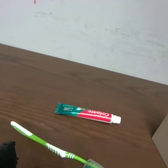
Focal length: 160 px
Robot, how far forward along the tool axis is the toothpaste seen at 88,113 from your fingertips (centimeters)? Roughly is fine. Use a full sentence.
The forward offset of the toothpaste seen at 88,113 from the gripper's fingertips along the approach axis is 23 cm.
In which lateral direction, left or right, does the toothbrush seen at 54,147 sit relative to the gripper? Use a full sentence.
Relative to the gripper, the toothbrush seen at 54,147 is on the left.
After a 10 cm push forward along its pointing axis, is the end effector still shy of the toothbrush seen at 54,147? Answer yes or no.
Yes.
